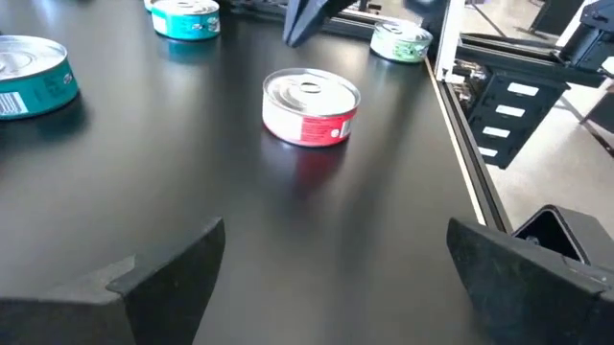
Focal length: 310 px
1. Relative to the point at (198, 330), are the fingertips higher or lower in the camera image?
Higher.
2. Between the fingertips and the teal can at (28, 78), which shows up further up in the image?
The teal can at (28, 78).
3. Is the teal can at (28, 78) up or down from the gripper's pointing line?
Up.
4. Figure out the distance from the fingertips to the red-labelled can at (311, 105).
About 0.161 metres.
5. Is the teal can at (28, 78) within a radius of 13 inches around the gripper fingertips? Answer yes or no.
Yes.
